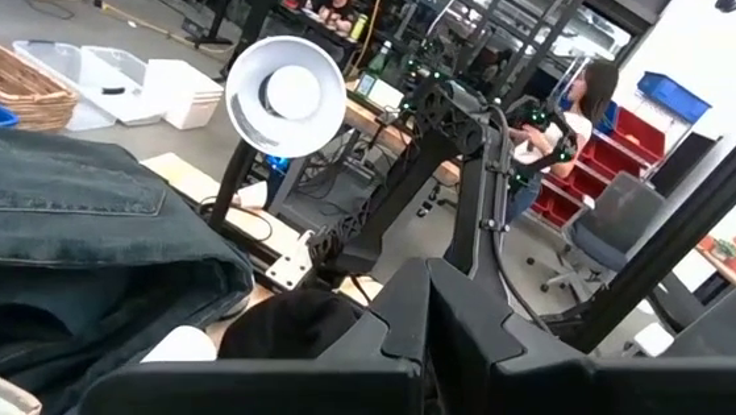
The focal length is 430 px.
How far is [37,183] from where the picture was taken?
13.77 inches

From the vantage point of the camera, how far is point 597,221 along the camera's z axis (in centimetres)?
327.5

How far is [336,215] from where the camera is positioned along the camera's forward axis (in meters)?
2.326

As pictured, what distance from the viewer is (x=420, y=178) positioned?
1.800 ft

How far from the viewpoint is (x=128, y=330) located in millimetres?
372

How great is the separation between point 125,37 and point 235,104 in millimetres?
3604

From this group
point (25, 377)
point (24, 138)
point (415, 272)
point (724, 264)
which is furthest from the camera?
point (724, 264)

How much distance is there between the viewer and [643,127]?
143.34 inches

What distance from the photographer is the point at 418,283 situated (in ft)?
0.287

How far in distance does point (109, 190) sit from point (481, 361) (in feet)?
1.343

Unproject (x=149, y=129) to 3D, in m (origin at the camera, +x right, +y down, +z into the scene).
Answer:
(-1.272, -0.454, 2.525)

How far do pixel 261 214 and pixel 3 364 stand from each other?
0.529m

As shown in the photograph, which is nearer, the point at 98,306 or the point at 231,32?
the point at 98,306

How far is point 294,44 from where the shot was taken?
46.4 centimetres

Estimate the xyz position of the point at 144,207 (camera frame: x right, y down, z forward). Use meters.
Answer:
(-0.200, 0.000, 0.389)

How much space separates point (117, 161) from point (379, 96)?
168.7cm

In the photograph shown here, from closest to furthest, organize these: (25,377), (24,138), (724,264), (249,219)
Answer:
(25,377) → (24,138) → (249,219) → (724,264)

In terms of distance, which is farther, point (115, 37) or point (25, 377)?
point (115, 37)

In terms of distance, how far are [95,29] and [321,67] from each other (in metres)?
3.601

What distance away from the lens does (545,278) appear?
357.3cm

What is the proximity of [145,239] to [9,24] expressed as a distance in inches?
129.15

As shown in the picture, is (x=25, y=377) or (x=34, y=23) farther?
(x=34, y=23)

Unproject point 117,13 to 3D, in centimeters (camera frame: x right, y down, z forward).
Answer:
(-213.2, -165.4, 368.7)
